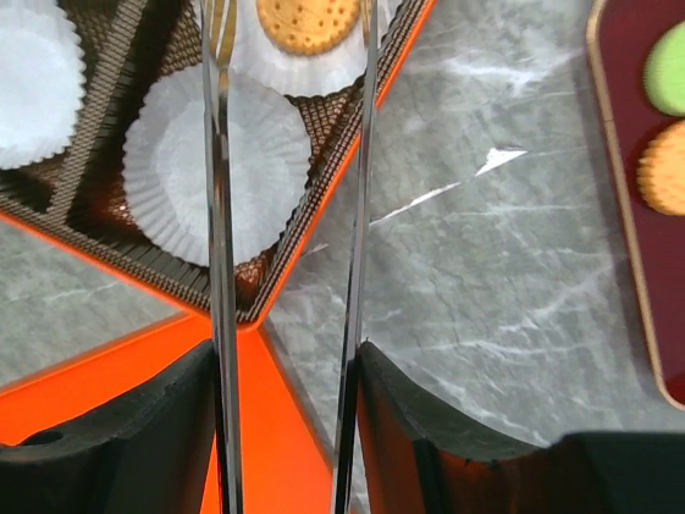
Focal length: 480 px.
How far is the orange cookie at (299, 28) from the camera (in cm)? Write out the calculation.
Actual span ≈ 4.2 cm
Opposite edges: (263, 28), (352, 28)
Span in pixels = 352 - 263 = 89 px
Depth = focal length × actual span / span in pixels = 480 × 4.2 / 89 = 22.7 cm
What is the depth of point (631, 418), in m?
0.296
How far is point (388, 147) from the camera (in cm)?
25.1
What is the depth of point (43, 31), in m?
0.231
